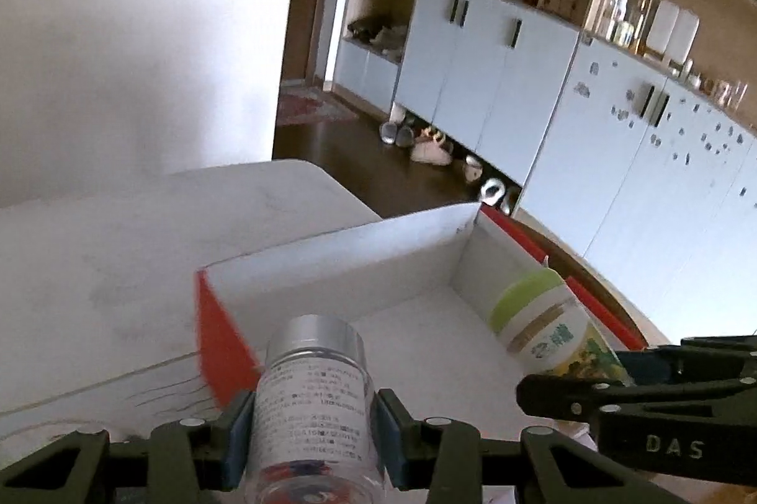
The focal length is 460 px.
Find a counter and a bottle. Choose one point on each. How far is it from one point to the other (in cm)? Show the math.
Counter: at (10, 298), depth ≈ 37.3 cm
Bottle: at (314, 410), depth ≈ 12.2 cm
Offset in the image plane ≈ 29.9 cm
Depth offset = 37.3 − 12.2 = 25.1 cm
Distance = √(offset in the image plane² + depth offset²) = √(29.9² + 25.1²) = 39.0 cm
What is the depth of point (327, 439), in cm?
11.4
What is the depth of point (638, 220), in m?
1.513
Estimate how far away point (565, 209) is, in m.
1.804
